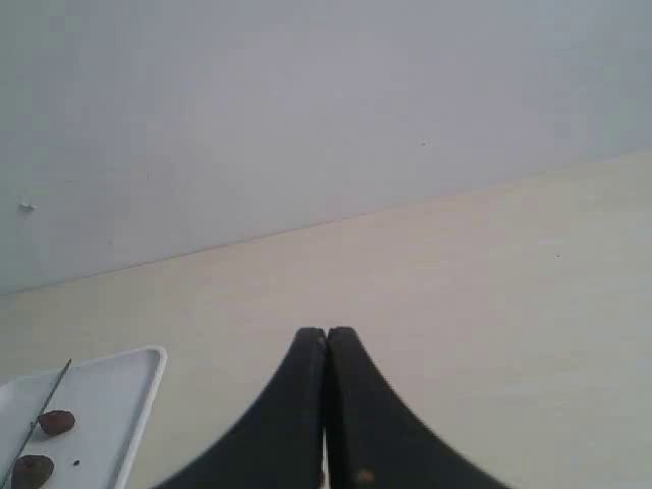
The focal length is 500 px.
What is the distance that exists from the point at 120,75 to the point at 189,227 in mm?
213

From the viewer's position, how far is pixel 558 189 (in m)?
0.61

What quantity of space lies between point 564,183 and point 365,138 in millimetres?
250

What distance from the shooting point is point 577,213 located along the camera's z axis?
55.0 centimetres

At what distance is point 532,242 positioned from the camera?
520 mm

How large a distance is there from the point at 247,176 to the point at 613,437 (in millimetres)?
485

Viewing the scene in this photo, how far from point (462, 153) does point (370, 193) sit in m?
0.13

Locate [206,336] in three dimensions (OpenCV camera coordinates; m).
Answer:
(-0.121, 0.114, 0.516)

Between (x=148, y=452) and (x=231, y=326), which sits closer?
(x=148, y=452)

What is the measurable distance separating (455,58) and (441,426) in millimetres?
403

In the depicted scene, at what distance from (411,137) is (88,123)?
39.9 cm

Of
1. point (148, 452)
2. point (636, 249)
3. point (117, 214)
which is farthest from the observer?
point (117, 214)

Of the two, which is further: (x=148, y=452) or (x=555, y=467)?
(x=148, y=452)

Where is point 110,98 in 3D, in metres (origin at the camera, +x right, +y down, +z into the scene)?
(-0.256, -0.152, 0.607)

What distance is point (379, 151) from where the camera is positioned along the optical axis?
634 millimetres

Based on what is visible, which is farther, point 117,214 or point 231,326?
point 117,214

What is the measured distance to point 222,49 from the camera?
574 mm

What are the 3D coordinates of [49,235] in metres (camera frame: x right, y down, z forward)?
(-0.384, 0.015, 0.707)

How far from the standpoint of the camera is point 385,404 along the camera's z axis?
0.08 meters

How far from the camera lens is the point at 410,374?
1.322 feet

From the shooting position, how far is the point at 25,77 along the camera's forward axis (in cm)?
59.6

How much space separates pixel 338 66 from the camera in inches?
22.87

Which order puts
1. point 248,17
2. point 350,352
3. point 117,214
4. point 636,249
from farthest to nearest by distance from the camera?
point 117,214 > point 248,17 > point 636,249 > point 350,352
